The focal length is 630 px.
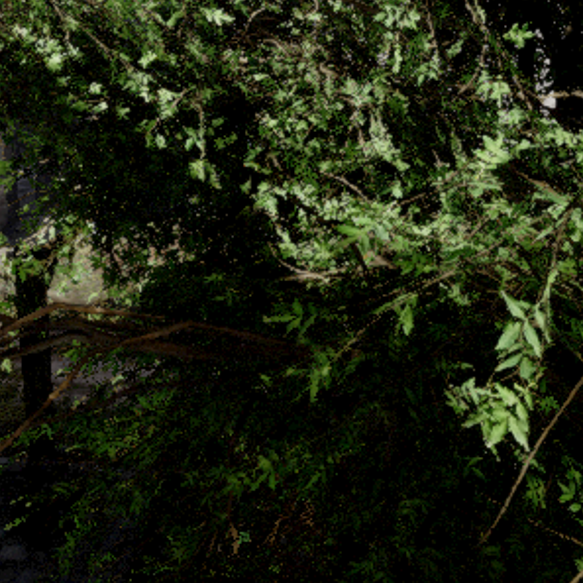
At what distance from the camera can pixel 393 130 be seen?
383 cm

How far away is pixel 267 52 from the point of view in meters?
3.69

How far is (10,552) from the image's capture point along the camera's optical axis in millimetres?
10198

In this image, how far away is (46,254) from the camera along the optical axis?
29.3 feet

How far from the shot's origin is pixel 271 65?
346cm

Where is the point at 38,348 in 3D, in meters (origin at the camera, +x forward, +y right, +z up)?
(1.12, -0.43, -0.09)

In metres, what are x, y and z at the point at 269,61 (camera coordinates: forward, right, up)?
(3.40, -0.12, 1.30)

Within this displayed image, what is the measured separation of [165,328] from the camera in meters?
1.21

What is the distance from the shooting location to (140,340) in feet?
3.76

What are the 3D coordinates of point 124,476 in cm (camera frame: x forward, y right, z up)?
(1161, -290, -314)

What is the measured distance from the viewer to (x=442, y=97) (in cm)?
338

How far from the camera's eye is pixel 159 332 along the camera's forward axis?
3.91 ft
